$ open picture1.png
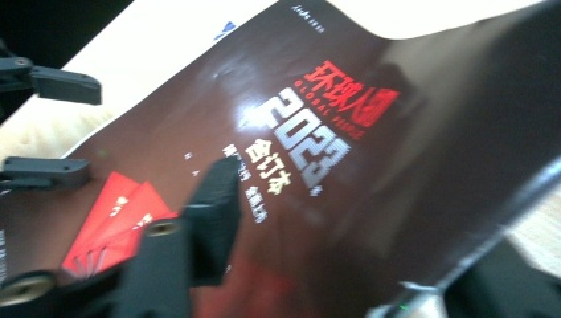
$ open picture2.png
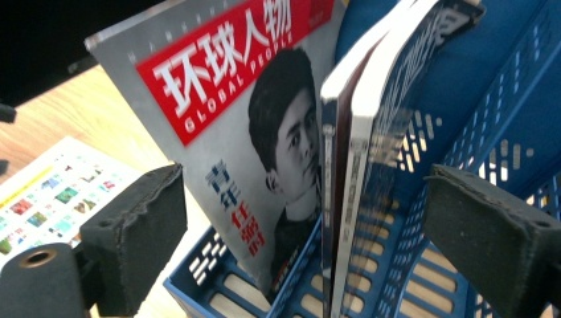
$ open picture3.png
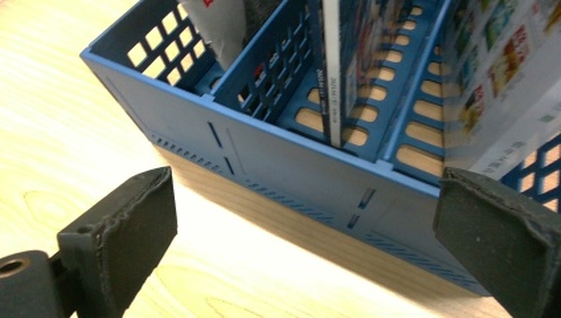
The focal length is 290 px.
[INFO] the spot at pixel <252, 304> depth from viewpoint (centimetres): 17
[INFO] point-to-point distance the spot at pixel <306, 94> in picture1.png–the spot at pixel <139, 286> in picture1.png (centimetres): 14
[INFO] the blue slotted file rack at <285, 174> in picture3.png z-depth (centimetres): 15
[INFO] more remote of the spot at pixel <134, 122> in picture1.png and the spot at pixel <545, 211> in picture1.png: spot at pixel <134, 122> in picture1.png
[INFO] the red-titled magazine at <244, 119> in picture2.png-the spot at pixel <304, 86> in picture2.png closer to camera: red-titled magazine at <244, 119> in picture2.png
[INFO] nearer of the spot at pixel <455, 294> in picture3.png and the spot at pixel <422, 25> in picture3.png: spot at pixel <455, 294> in picture3.png
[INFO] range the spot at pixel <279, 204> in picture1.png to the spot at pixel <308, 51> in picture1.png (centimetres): 10
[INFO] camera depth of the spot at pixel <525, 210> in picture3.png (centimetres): 6
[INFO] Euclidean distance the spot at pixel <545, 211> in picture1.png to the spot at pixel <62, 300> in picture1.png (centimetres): 19
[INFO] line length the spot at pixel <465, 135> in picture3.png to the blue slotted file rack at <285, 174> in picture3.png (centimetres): 11
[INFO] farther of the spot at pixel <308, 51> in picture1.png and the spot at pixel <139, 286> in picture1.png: spot at pixel <308, 51> in picture1.png
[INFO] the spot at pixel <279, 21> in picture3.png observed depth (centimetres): 17
